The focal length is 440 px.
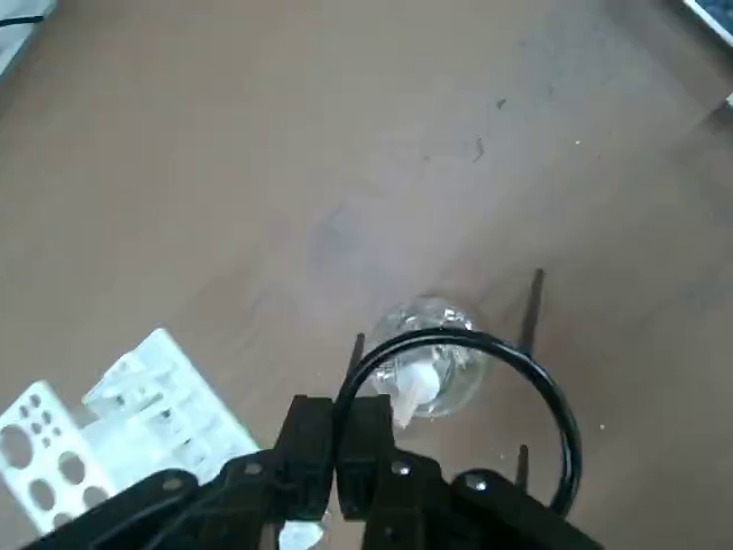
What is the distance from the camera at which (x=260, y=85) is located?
0.336 metres

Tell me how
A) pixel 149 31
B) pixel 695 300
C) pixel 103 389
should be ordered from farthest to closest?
pixel 103 389 > pixel 149 31 > pixel 695 300

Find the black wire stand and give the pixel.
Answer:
(551, 398)

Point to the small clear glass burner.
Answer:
(433,368)

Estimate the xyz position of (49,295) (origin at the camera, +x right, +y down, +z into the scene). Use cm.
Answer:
(-28.6, 1.4, 39.2)

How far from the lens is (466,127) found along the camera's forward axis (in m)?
0.310

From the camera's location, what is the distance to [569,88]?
29.4 centimetres

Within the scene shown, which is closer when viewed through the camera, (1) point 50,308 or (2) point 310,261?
(2) point 310,261

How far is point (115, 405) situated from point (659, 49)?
0.484m

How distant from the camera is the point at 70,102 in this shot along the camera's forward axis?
0.372 m

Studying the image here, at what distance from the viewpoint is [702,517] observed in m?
0.301

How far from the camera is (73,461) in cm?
29.0

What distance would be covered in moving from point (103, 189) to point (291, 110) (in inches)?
7.01

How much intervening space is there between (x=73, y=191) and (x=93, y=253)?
0.183 ft

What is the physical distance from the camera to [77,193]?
1.239 feet

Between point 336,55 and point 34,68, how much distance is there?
26.7 cm

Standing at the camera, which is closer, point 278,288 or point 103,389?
point 278,288

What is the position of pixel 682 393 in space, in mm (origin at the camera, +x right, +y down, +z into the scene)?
(211, 77, 297)

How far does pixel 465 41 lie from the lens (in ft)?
1.000
